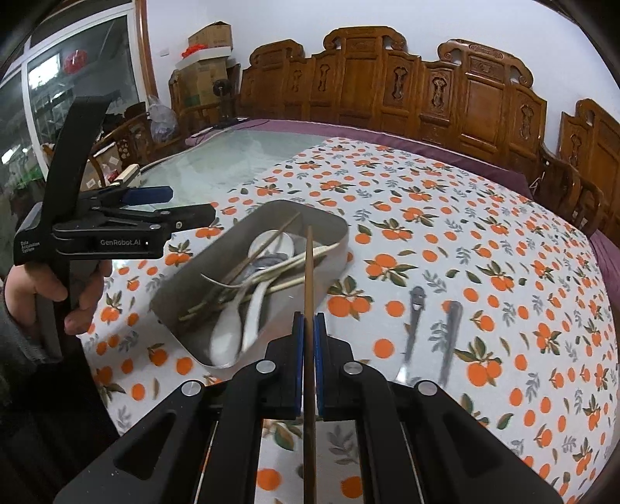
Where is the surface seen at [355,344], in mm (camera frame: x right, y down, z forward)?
(45, 79, 216)

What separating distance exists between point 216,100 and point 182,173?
4.657 ft

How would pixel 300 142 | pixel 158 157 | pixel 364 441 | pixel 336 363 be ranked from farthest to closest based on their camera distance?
pixel 158 157, pixel 300 142, pixel 336 363, pixel 364 441

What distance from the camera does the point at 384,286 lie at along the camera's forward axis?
0.26 metres

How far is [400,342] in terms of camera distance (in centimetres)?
21.2

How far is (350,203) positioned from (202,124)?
1716mm

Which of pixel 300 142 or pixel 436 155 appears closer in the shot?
pixel 300 142

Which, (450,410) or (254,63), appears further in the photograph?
(254,63)

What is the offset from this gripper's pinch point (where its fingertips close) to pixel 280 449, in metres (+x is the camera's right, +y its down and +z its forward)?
(-0.024, 0.116, 0.020)

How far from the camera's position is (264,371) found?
77 mm

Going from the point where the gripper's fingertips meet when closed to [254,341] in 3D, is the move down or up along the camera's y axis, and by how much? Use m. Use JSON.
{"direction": "down", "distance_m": 0.022}

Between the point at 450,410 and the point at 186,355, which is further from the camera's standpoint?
the point at 186,355

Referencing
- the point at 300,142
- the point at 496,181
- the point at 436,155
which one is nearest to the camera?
the point at 300,142

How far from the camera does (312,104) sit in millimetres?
1301

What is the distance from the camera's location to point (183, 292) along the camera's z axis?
235mm

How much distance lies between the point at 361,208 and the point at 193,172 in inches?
19.16

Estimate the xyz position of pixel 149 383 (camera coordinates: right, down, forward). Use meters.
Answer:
(-0.166, 0.128, 0.185)

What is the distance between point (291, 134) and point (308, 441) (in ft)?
2.76

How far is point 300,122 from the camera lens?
1.34 meters

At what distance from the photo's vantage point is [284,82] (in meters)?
1.33

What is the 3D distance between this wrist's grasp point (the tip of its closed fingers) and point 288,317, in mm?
73

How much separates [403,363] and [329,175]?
390 mm

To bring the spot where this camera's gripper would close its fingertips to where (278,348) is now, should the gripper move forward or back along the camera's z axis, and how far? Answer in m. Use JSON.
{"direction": "back", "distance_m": 0.035}

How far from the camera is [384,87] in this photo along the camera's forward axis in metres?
1.01

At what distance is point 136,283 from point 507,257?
567mm

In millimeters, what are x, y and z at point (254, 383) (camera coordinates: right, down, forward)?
(-18, 40, 70)

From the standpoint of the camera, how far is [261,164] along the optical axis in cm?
55.9
